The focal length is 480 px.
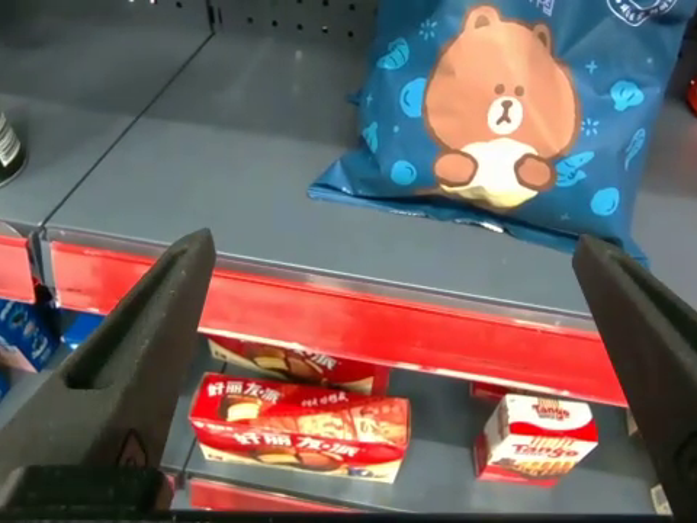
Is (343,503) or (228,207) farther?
(343,503)

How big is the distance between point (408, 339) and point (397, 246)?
0.187 ft

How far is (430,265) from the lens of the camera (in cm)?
28.4

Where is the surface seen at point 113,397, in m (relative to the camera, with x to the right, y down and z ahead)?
(-0.036, 0.021, 0.075)

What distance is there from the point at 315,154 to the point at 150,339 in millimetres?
280

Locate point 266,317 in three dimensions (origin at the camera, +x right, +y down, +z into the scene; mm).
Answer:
(-48, 33, 281)

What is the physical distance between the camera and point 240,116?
1.233ft

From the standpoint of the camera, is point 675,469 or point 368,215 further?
point 368,215

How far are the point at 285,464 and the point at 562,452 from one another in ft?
1.11

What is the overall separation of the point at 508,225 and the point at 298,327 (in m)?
0.15

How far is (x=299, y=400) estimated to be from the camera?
562 mm

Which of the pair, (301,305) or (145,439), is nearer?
(145,439)

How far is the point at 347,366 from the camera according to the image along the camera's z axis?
613mm

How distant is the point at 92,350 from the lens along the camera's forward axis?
0.272 feet

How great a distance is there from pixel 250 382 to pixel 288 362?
0.07 metres

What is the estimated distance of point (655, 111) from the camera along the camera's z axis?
26.1cm

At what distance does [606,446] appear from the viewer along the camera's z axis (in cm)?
65.4

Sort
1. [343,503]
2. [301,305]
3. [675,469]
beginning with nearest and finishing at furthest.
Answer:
1. [675,469]
2. [301,305]
3. [343,503]

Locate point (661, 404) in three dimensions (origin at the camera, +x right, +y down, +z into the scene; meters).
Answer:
(0.058, 0.026, 0.085)

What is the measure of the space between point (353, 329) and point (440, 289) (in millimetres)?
56

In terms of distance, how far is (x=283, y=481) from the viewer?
1.978 feet

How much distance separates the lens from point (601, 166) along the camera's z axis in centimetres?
27.1

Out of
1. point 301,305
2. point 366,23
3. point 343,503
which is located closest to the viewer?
point 301,305
